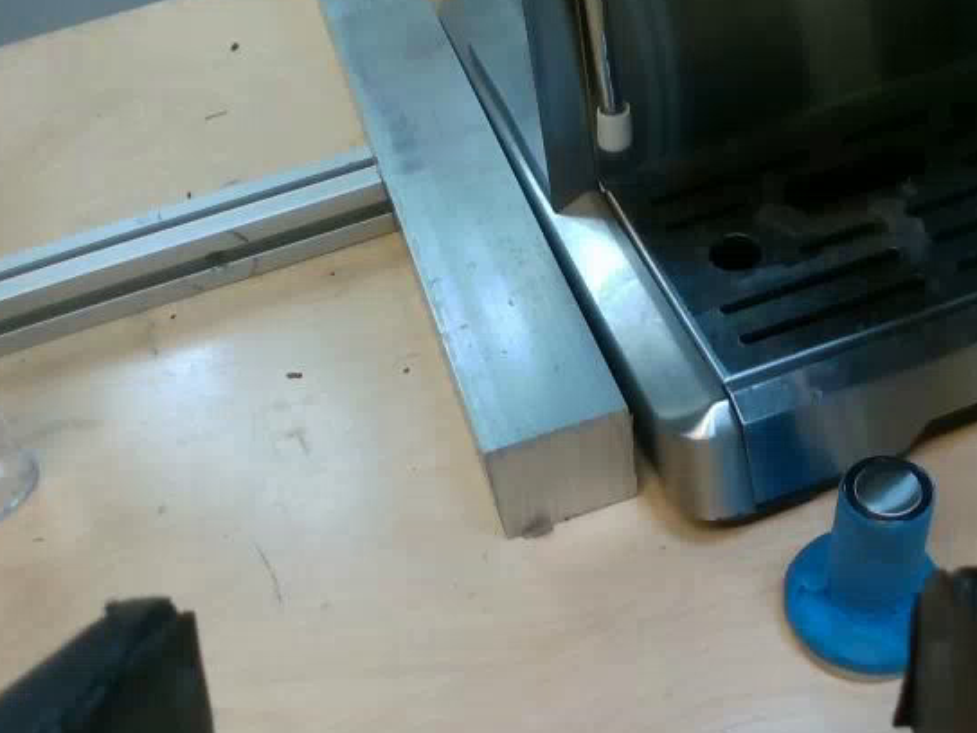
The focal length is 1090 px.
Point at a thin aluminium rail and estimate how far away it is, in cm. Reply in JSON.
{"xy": [162, 247], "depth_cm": 48.1}
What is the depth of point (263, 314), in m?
0.487
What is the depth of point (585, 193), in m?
0.425
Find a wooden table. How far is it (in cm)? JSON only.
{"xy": [306, 553], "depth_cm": 40.1}
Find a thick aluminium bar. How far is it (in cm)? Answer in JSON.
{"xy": [486, 283], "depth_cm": 40.3}
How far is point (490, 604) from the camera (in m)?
0.376
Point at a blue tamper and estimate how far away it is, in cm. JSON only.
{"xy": [868, 562], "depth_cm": 31.1}
